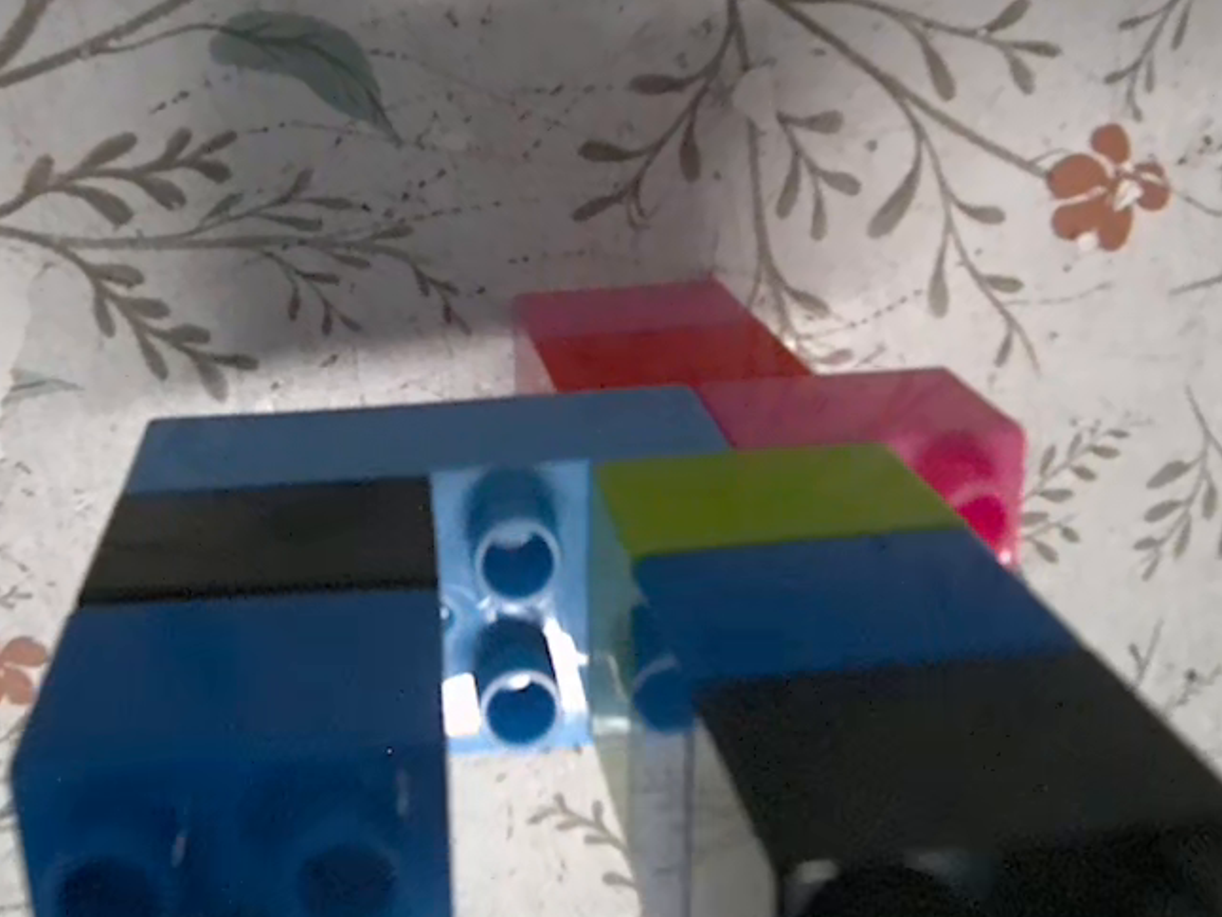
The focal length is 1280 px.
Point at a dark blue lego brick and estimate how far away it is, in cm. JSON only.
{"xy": [233, 730], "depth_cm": 9.0}
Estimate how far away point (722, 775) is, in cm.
8.5
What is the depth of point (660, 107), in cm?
18.2
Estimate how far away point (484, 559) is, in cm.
12.8
